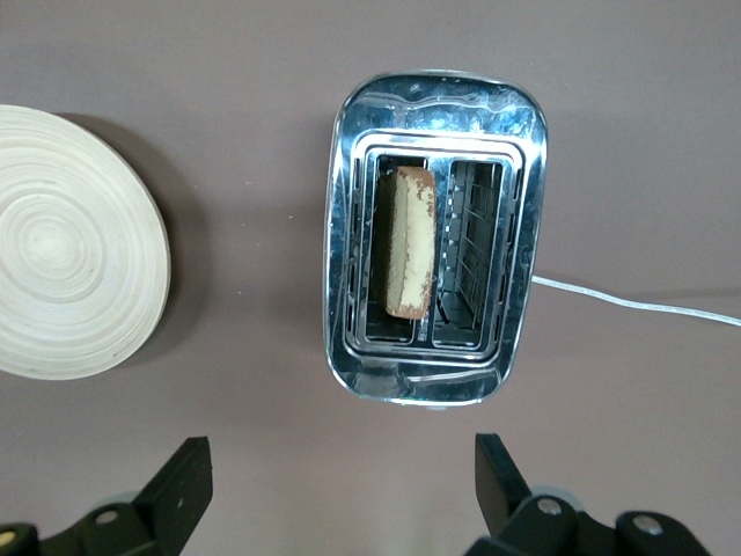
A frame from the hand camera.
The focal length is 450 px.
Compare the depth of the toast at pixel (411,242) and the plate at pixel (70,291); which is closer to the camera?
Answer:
the toast
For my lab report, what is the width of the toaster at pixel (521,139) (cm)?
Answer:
roughly 15.5 cm
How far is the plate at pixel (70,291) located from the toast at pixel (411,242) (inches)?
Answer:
roughly 17.6 in
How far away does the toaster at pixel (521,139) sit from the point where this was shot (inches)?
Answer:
roughly 12.1 in
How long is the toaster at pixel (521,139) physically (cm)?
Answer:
roughly 24.9 cm
